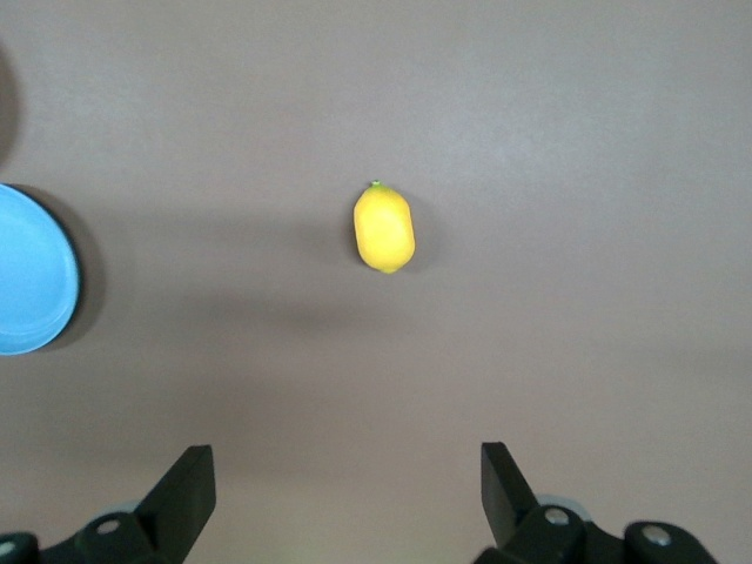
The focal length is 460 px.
Measured across, the lemon comes to 5.6cm.
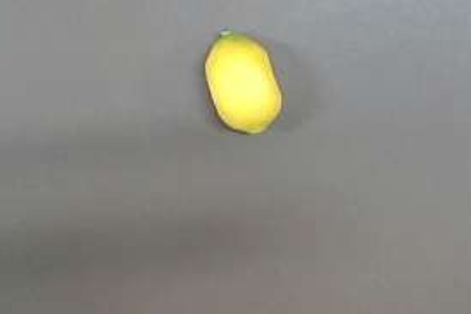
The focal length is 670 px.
Measured across, the yellow lemon comes to 5.4cm.
